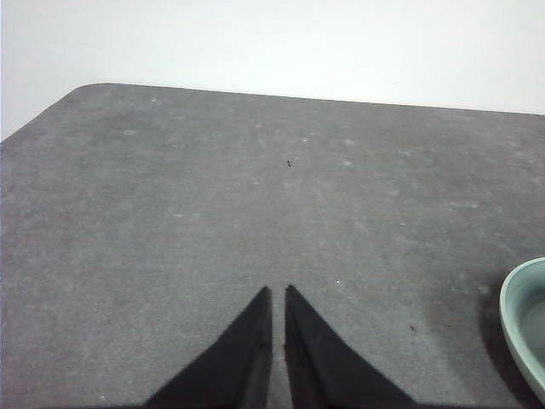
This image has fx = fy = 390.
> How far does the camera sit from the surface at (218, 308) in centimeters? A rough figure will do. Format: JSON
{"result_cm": 27}
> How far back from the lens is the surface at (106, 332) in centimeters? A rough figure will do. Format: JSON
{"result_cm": 25}
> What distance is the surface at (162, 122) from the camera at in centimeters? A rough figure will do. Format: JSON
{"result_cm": 55}
